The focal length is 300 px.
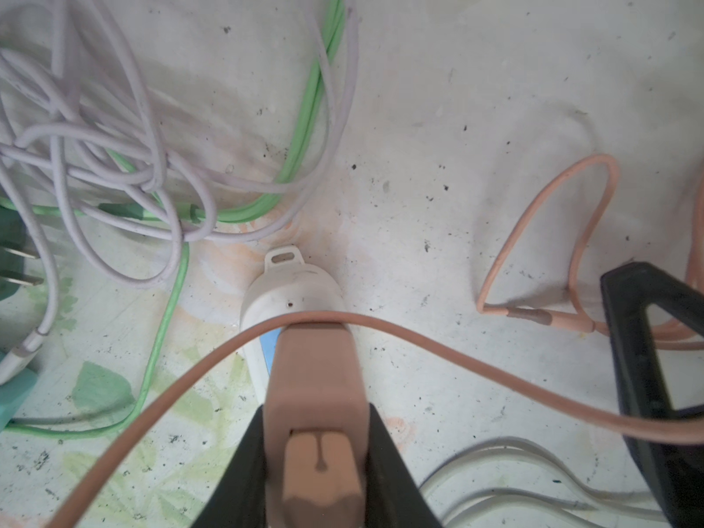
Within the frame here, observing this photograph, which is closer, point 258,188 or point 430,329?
point 258,188

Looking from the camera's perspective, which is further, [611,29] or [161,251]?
[611,29]

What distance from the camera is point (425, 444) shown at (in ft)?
0.69

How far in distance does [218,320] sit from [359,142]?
11.3 centimetres

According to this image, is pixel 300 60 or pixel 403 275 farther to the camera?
pixel 403 275

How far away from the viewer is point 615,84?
0.569ft

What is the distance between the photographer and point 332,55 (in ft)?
0.43

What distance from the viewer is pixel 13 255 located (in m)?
0.11

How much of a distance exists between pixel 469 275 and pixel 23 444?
26.3 cm

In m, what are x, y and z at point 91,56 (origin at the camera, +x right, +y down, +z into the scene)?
(-0.110, -0.082, 0.110)

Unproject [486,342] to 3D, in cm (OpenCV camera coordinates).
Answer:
(8.2, 4.5, 19.8)

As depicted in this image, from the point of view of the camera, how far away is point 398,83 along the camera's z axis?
0.474ft

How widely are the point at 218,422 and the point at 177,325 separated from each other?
61 mm

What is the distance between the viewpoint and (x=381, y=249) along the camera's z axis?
0.16m

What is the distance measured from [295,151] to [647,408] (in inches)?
6.63

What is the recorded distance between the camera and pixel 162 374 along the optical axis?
15.3 centimetres

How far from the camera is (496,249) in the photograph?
182 mm
